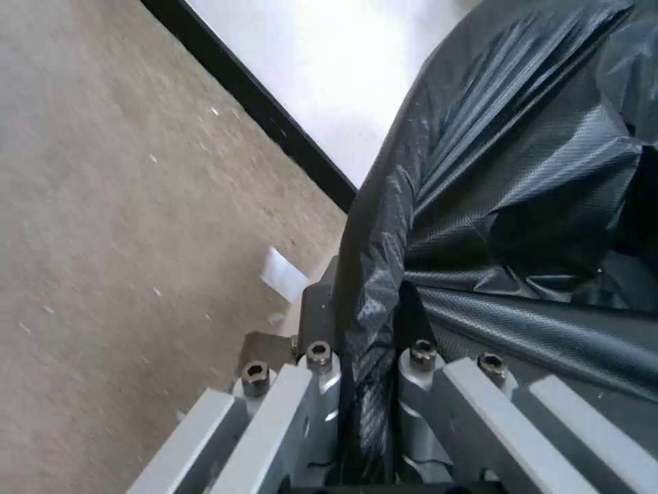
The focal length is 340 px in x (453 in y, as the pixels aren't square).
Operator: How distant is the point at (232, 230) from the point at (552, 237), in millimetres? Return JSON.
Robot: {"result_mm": 427}
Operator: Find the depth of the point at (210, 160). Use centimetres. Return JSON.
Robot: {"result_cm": 52.6}
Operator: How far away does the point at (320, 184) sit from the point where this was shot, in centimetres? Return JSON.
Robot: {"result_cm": 66.0}
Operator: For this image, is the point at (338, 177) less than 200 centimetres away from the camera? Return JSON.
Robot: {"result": true}
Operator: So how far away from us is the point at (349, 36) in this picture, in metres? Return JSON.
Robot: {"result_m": 0.493}
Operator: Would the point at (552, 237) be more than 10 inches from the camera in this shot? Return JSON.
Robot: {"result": false}
